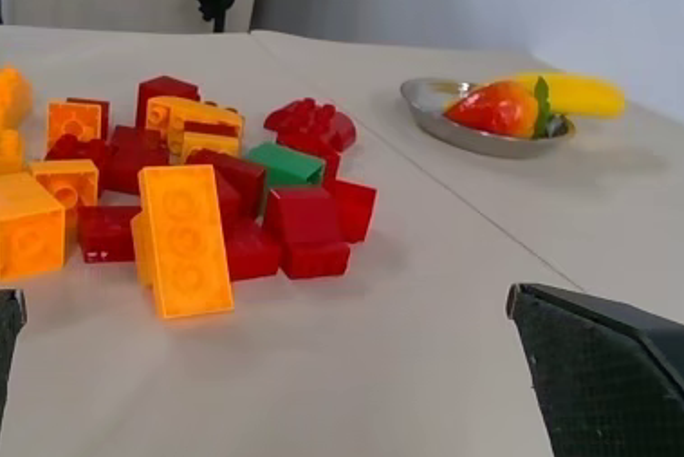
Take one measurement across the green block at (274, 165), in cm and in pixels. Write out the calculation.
Actual size ≈ 4.5 cm
Endpoints: (243, 154), (320, 182)
Size in the image = sqrt((320 - 243)^2 + (182 - 154)^2) = 82 px
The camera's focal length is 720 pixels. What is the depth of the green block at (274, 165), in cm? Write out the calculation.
Depth = focal length * actual size / size in the image = 720 * 4.5 / 82 = 39.5 cm
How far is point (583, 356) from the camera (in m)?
0.085
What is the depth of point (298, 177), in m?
0.389
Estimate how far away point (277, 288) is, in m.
0.342
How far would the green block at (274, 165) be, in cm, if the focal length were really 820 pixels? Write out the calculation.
Depth = focal length * actual size / size in the image = 820 * 4.5 / 82 = 45.0 cm
